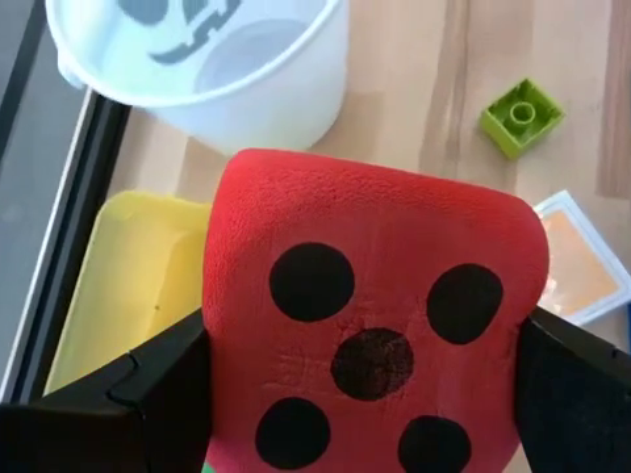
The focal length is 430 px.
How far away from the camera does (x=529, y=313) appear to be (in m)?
0.09

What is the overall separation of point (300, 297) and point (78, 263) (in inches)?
10.41

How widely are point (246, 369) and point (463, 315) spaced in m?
0.04

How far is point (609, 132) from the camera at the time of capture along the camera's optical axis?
254 mm

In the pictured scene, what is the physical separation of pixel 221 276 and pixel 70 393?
31mm

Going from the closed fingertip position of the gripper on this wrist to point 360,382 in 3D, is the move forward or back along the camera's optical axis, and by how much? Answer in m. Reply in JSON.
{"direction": "back", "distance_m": 0.024}

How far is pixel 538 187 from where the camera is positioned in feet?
0.84

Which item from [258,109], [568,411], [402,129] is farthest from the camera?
[402,129]

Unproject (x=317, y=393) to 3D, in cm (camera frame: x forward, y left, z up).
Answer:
(8.5, 0.0, -3.2)

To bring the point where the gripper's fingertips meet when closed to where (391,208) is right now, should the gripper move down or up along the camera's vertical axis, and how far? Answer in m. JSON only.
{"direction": "up", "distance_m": 0.025}

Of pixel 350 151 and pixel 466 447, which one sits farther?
pixel 350 151

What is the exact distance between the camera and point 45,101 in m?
1.45

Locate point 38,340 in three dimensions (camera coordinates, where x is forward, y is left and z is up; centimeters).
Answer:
(28.1, 18.5, -7.0)

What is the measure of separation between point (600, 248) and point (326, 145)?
171 millimetres

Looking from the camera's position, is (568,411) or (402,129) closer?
(568,411)

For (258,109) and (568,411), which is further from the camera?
(258,109)

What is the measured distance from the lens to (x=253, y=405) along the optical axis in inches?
3.35

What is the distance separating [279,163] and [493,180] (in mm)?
212

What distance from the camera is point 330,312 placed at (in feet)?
0.27

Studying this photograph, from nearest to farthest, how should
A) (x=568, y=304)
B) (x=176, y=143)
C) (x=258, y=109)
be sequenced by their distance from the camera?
(x=258, y=109), (x=568, y=304), (x=176, y=143)

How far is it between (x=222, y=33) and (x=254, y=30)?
0.02 m

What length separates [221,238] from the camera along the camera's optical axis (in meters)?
0.08

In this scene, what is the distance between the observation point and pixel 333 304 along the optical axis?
83mm

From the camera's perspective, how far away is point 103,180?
0.30 metres

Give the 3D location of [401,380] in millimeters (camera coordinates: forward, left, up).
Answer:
(86, -17, -29)

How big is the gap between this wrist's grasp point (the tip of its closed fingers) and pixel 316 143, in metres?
0.20

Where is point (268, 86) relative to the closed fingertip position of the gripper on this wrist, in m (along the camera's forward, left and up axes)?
(0.075, 0.030, 0.085)
